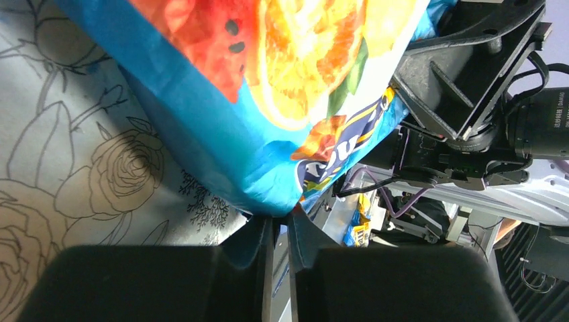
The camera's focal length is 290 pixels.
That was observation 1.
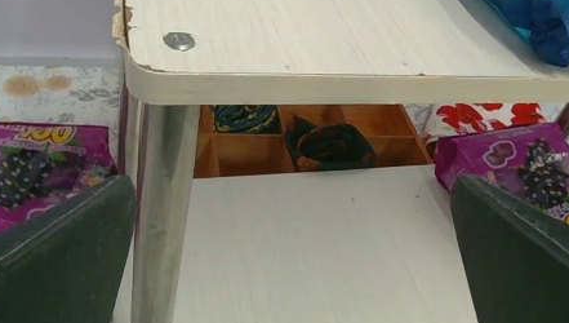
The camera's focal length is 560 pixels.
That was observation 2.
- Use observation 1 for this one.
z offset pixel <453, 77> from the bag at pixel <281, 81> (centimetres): 10.2
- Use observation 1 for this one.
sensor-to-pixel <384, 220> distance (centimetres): 141.6
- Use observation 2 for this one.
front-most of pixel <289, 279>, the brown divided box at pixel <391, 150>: pixel <289, 279>
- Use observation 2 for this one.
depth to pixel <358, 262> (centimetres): 50.9
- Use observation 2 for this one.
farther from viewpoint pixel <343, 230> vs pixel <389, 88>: pixel <343, 230>
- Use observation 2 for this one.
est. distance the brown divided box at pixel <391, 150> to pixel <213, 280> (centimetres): 30.5
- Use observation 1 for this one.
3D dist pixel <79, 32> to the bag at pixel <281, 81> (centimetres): 4.9
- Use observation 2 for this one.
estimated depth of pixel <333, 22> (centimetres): 24.4
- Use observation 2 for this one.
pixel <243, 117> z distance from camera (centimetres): 63.6
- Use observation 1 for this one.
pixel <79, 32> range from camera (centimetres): 6.5
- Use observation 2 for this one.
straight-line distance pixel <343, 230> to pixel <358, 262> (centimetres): 3.6
